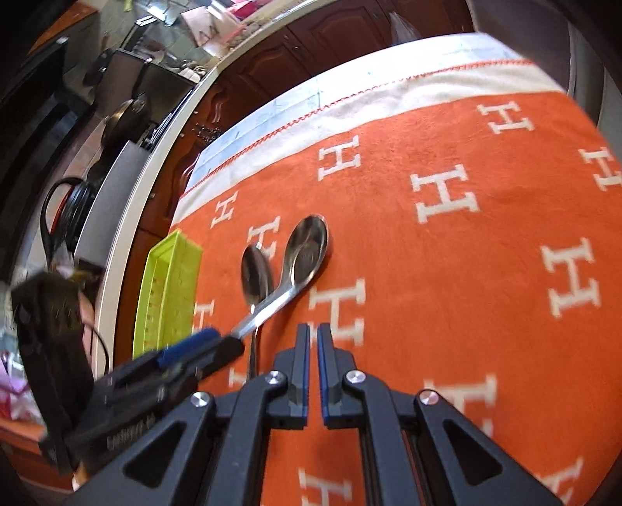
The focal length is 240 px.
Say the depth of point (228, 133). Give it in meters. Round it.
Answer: The camera is 0.43 m from point (228, 133).
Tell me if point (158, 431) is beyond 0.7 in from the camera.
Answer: Yes.
